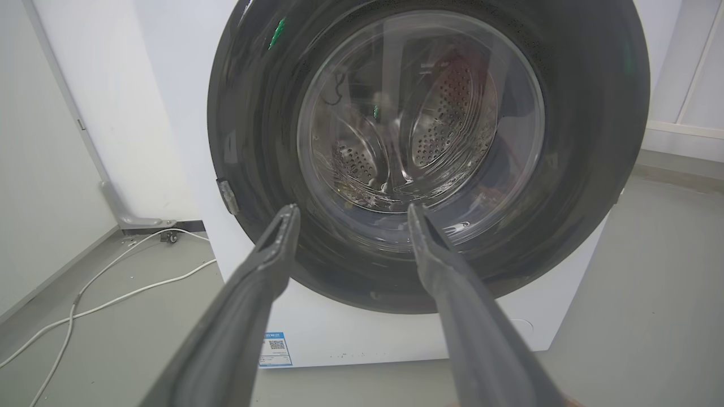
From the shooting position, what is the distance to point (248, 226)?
37.0cm

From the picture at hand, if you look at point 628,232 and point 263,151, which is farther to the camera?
point 628,232

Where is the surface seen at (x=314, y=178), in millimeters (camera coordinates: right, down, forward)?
(-65, -24, 387)

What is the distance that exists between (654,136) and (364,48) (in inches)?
69.37

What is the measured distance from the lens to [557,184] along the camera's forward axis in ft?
1.145

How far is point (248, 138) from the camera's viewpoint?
12.68 inches

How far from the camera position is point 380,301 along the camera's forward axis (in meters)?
0.434

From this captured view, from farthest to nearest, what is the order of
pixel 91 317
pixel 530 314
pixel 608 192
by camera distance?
pixel 91 317
pixel 530 314
pixel 608 192

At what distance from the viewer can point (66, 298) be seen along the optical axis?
821 millimetres

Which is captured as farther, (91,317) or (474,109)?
(91,317)

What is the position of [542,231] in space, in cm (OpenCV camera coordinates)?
(24.9, 5.0, 37.6)

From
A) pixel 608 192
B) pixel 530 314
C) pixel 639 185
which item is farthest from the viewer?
pixel 639 185

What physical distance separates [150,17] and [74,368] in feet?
2.742

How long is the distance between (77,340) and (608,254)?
1.553 m

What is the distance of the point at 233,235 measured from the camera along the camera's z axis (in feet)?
1.350

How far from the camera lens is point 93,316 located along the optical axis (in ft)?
2.482

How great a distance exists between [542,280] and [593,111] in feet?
0.994

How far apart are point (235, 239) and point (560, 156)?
45.6 cm

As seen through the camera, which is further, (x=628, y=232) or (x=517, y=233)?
(x=628, y=232)

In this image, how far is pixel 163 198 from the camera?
103.0cm

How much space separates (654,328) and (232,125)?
966 millimetres

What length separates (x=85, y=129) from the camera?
88.0 cm

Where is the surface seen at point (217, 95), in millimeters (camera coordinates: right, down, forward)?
(-157, -109, 299)
